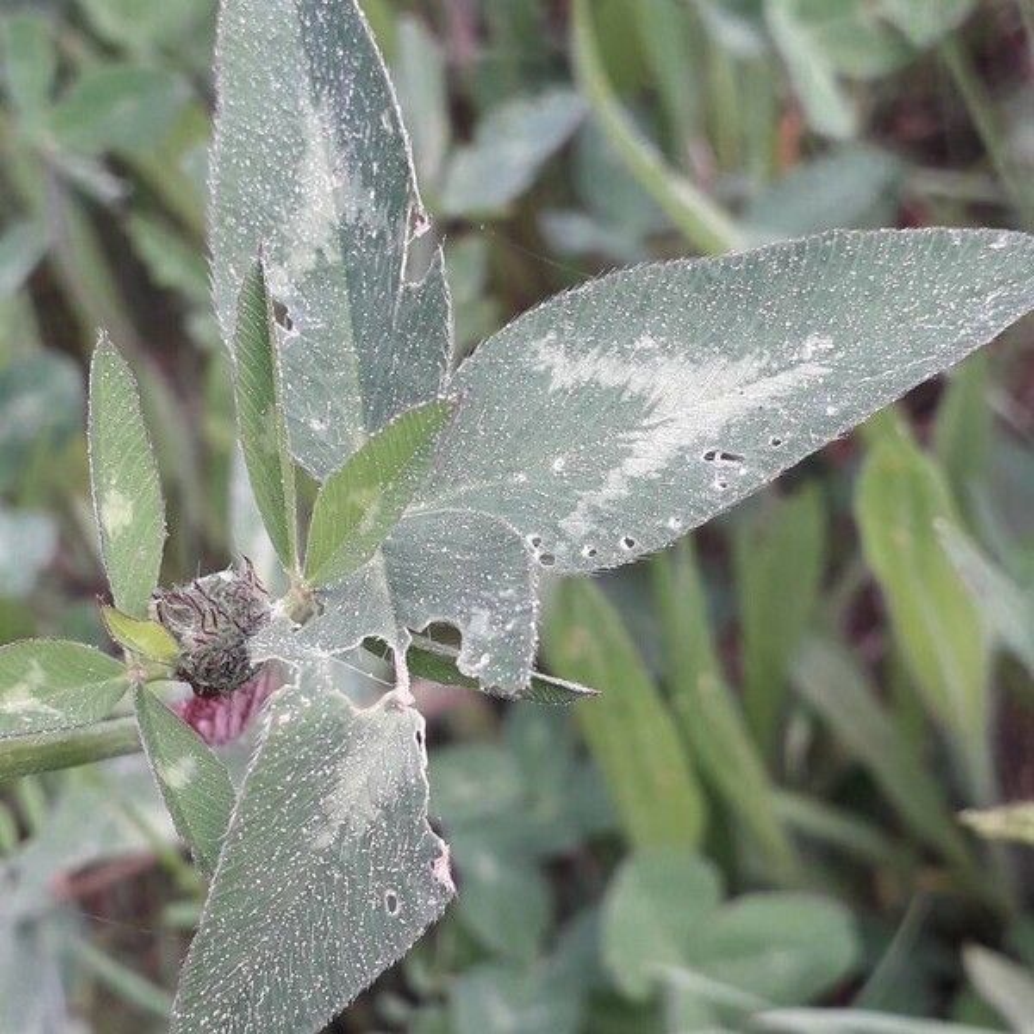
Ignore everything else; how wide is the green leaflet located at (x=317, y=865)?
About 14 millimetres.
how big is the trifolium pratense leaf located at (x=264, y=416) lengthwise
About 19 millimetres.
